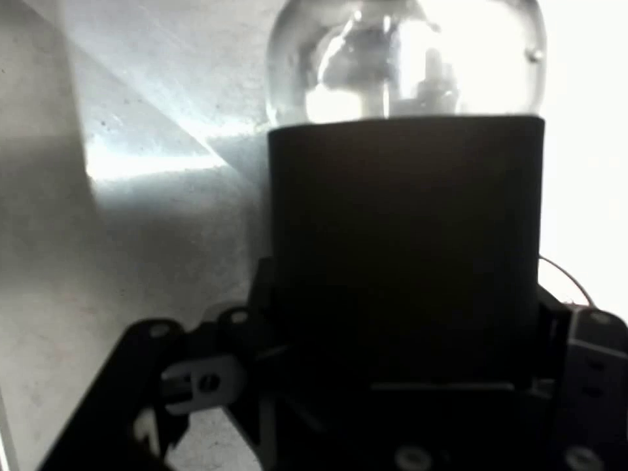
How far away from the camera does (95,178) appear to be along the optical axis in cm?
24.9

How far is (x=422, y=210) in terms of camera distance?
0.106 m

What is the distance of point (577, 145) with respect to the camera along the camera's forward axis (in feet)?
0.762

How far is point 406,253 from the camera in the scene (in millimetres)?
108

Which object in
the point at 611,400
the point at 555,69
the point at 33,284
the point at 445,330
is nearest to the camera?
the point at 611,400

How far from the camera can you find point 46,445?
271 millimetres

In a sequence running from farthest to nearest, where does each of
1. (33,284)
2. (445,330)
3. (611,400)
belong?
(33,284) > (445,330) > (611,400)

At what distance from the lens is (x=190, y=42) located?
0.238 meters

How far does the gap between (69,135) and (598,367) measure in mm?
251

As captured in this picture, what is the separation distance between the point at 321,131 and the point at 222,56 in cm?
15.4

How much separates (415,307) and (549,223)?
16.2 centimetres

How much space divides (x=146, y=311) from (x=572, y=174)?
0.755 feet

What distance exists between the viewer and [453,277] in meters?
0.109

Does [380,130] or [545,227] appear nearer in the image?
[380,130]

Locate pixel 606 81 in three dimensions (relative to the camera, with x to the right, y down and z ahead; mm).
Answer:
(134, -71, 226)

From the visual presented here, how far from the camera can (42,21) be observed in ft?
0.791

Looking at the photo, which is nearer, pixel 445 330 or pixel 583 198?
pixel 445 330

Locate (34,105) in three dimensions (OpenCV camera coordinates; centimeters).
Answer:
(-14.6, -6.8, 24.6)

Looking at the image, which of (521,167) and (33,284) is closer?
(521,167)

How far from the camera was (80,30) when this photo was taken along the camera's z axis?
24.1cm

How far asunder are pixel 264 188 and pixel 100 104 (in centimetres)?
9.5

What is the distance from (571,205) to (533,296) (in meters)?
0.141

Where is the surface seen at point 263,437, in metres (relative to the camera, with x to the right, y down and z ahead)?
(-0.011, 0.043, 0.101)
